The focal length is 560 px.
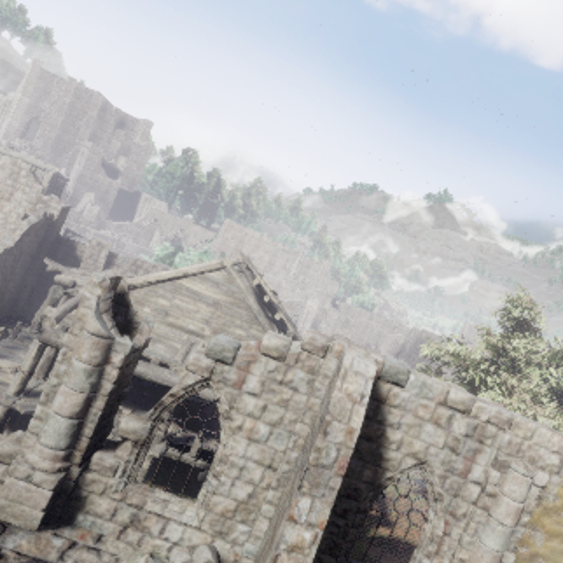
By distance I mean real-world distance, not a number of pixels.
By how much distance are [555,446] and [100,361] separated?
10.6 meters

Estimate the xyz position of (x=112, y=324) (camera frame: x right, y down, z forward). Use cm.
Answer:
(-356, 98, 1293)

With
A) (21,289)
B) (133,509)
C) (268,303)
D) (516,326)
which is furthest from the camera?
(21,289)

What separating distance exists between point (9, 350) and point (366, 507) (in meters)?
15.8

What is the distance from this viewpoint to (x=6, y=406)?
1881 centimetres

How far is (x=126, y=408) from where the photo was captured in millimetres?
21080

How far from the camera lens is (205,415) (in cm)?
2153

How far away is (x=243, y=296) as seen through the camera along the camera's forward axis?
70.5 ft

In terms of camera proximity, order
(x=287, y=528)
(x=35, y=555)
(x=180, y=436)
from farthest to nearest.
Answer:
(x=180, y=436), (x=35, y=555), (x=287, y=528)

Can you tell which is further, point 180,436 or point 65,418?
point 180,436

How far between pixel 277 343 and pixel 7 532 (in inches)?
260

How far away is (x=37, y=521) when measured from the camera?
1250 centimetres

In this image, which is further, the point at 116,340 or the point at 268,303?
the point at 268,303

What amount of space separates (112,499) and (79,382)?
288 centimetres

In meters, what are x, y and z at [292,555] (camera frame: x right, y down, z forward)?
(0.26, 4.80, 9.72)

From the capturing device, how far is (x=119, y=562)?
490 inches

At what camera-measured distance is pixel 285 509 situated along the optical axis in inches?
415

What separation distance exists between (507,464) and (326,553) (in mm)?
4750

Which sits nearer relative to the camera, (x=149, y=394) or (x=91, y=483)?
(x=91, y=483)

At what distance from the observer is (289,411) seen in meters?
12.9

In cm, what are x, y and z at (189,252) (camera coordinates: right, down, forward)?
(-820, -257, 5503)

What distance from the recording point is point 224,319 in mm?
21598

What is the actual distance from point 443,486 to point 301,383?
165 inches
